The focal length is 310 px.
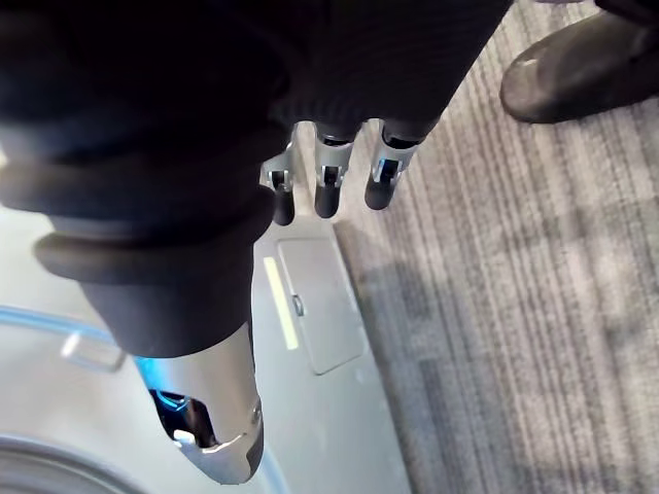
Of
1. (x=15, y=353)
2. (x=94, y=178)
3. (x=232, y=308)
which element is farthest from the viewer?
(x=15, y=353)

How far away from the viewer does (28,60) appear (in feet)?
0.113

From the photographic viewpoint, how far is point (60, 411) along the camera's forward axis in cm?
18.6

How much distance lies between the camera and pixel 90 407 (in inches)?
7.71

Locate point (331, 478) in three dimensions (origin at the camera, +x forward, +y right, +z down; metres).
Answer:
(0.303, 0.009, 0.214)

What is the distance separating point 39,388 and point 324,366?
0.236 meters

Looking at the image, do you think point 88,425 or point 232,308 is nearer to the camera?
point 232,308

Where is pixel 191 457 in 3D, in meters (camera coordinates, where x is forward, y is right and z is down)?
(0.075, -0.031, 0.048)

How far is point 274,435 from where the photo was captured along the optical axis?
273mm

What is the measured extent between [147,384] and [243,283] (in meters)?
0.031

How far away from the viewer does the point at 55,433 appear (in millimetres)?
182

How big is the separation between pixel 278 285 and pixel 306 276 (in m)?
0.047

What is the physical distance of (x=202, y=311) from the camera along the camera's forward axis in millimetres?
60

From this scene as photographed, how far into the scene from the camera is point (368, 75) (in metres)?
0.061

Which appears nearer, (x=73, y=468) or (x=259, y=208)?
(x=259, y=208)

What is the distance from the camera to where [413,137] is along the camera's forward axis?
10.3cm

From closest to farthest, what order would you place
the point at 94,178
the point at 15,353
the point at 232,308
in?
the point at 94,178, the point at 232,308, the point at 15,353

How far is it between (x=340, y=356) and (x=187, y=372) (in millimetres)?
320

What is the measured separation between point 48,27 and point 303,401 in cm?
31.9

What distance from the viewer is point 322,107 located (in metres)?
0.067

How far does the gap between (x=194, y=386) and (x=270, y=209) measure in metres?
0.041

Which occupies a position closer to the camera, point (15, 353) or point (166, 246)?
point (166, 246)

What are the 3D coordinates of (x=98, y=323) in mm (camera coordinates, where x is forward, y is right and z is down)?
(210, -150, 44)
